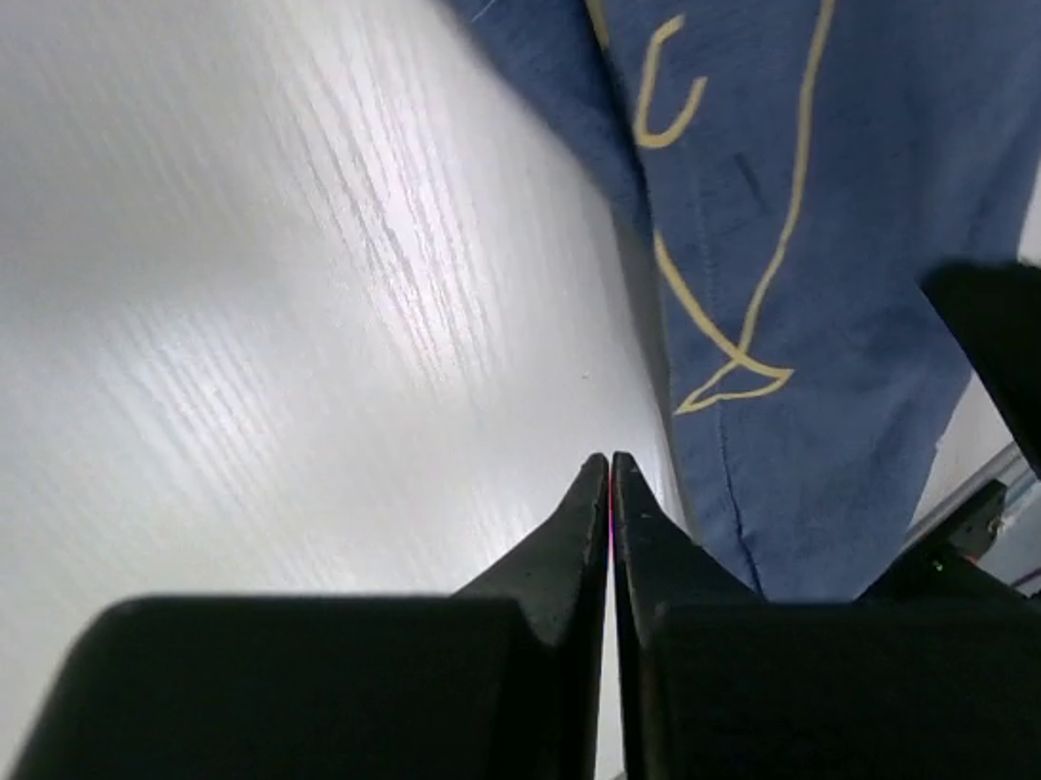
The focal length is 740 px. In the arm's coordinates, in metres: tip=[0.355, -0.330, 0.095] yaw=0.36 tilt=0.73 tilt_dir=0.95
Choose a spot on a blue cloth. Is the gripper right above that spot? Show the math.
Blue cloth: pixel (809, 101)
Going straight down, the gripper lands at: (422, 321)
Offset right in the image ≈ 0.145 m
Offset up in the image ≈ 0.047 m
Image right, in the arm's axes = (cos(yaw), sin(yaw)) = (cos(0.36), sin(0.36)) = (0.936, 0.352)
Image up, in the arm's axes = (-sin(yaw), cos(yaw)) = (-0.352, 0.936)
Move = offset right × image right + offset up × image up = 0.145 × (0.936, 0.352) + 0.047 × (-0.352, 0.936) = (0.119, 0.095) m
Target = tip + move = (0.355, -0.330) + (0.119, 0.095) = (0.474, -0.235) m
Distance to move = √(0.119² + 0.095²) = 0.152 m
Lined up (within 0.02 m)? 0.152 ≥ 0.02, so no
